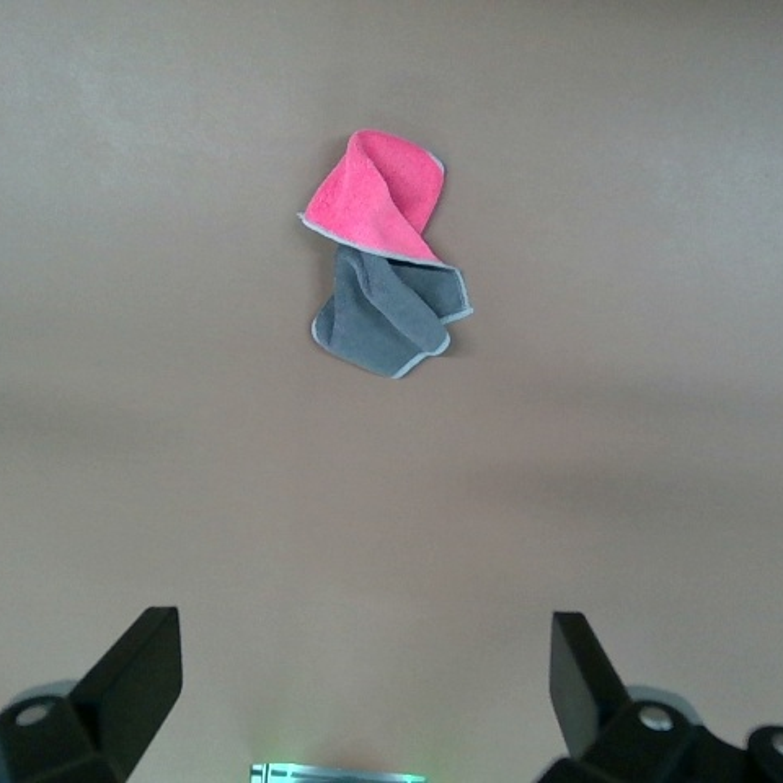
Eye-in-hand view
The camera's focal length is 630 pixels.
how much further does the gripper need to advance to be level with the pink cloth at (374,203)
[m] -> 0.349 m
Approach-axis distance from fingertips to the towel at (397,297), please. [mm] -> 370 mm
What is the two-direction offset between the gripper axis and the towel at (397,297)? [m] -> right by 0.001 m; up by 0.097 m
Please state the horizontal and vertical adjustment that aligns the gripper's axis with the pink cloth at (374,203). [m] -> left by 0.016 m; up by 0.169 m
